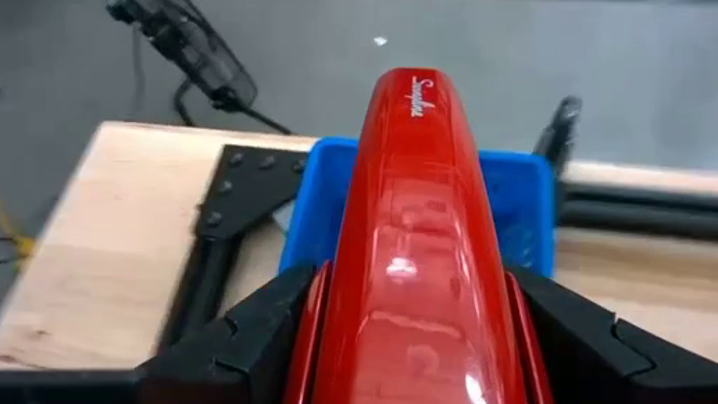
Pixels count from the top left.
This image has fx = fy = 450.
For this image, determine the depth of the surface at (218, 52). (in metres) roughly 1.338m
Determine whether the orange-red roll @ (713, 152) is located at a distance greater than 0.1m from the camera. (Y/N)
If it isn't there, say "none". none
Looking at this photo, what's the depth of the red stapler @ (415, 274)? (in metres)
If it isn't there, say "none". roughly 0.077m
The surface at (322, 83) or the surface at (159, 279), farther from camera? the surface at (322, 83)
